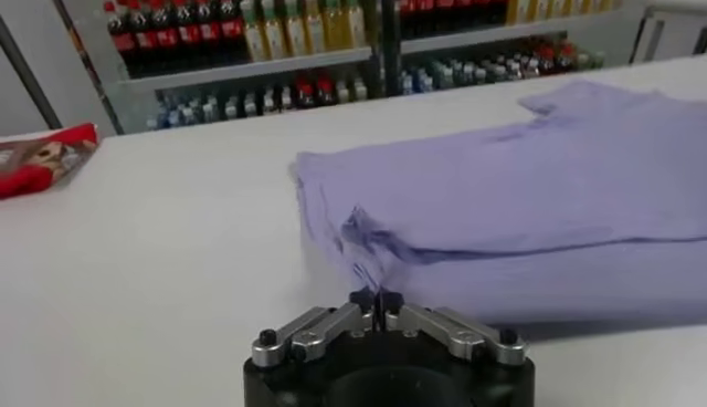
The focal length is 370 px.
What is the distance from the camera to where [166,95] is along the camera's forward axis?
156.0 cm

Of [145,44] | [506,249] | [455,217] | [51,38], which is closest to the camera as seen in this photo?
[506,249]

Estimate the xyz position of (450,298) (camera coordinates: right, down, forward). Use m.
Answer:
(0.070, 0.065, 0.265)

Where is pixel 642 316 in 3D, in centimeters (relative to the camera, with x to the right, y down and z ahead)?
(19.6, 7.3, 24.5)

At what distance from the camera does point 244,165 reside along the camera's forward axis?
0.49 meters

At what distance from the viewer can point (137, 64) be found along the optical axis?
126.7 cm

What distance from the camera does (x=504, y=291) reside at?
27.4cm

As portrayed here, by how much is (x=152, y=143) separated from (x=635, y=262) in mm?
637

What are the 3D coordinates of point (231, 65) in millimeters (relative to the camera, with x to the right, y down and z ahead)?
(-430, -503, 1275)

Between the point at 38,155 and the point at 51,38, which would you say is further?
the point at 51,38

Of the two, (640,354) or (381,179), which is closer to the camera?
(640,354)

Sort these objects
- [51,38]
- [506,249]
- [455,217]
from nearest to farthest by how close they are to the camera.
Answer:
[506,249], [455,217], [51,38]

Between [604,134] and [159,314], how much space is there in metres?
0.53

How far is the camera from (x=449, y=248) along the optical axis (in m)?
0.31

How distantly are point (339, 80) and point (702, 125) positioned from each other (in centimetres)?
128.1

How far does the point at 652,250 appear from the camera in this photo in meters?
0.29

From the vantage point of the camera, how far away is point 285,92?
58.17 inches

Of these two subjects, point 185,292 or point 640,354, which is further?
point 185,292

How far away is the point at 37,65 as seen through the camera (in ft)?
5.75

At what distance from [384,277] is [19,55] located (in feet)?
7.47

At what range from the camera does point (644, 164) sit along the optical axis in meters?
0.39

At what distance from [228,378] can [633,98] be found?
61.9 centimetres

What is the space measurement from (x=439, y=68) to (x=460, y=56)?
22.3 centimetres
